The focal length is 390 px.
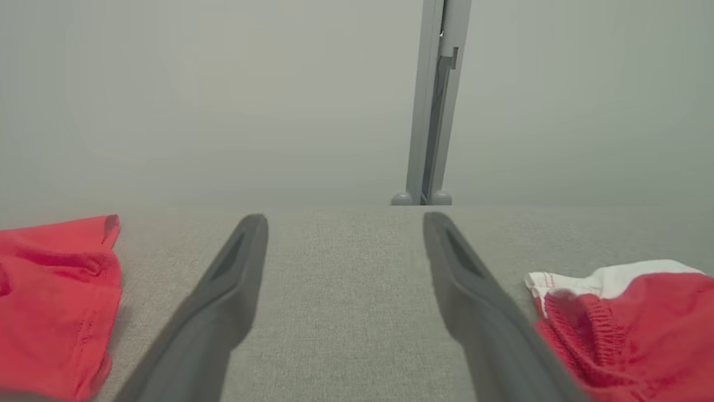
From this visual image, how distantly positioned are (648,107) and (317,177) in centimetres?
58.2

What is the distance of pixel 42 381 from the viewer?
0.213m

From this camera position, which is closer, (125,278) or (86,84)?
(125,278)

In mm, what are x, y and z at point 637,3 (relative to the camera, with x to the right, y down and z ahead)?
(429, -302, 579)

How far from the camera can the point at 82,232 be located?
14.57 inches

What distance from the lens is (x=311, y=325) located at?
0.275 m

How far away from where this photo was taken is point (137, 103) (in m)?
0.628

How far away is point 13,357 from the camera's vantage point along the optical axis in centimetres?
21.7

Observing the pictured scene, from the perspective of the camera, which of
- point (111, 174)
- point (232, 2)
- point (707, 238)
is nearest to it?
point (707, 238)

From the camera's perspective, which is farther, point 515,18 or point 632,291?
point 515,18

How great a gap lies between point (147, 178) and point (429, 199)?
518 millimetres

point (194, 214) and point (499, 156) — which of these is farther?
point (499, 156)

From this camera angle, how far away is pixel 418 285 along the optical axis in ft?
1.027

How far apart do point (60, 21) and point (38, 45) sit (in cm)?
5.9

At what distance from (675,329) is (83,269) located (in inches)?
15.91

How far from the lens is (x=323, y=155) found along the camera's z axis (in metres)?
0.691

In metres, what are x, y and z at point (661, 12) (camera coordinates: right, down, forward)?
(0.473, -0.291, 0.585)

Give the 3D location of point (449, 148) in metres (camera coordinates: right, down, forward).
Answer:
(0.162, -0.094, 0.705)

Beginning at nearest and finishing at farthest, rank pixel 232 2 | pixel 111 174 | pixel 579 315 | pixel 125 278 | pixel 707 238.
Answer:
1. pixel 579 315
2. pixel 125 278
3. pixel 707 238
4. pixel 232 2
5. pixel 111 174

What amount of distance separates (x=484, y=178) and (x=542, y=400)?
2.326 ft

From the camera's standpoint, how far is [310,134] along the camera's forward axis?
669 mm

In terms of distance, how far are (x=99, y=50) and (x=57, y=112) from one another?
0.459 feet

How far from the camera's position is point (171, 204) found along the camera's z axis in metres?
0.727
